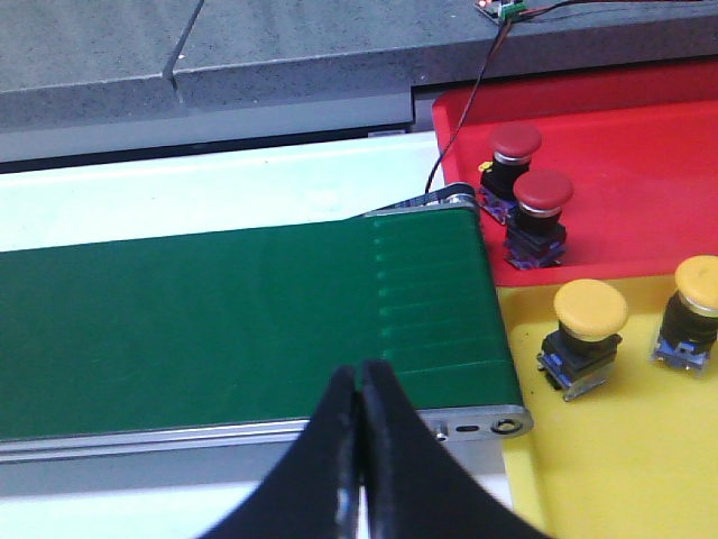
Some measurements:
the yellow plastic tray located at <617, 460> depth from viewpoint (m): 0.31
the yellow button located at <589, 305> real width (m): 0.04
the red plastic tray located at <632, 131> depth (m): 0.51
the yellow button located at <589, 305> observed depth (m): 0.30
